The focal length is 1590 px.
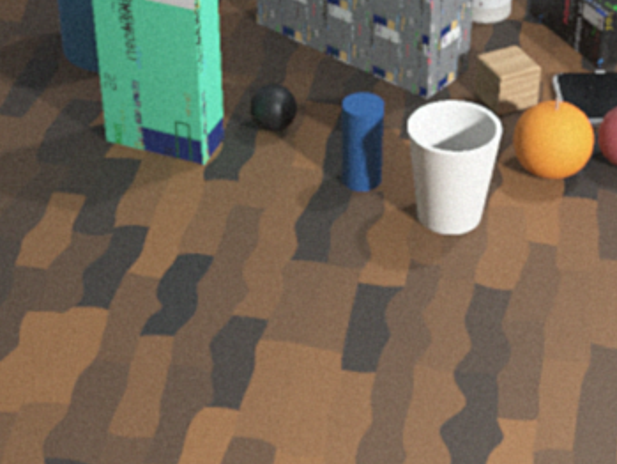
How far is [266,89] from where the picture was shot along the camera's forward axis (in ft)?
4.319

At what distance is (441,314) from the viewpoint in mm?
1156

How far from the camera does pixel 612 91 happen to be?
1369 mm

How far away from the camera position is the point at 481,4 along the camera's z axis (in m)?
1.463

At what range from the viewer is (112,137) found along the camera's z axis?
1322 mm

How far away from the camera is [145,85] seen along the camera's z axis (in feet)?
4.180

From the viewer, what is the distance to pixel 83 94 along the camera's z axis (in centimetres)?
138.2

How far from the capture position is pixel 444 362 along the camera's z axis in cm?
111.6

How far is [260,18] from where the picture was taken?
4.812ft
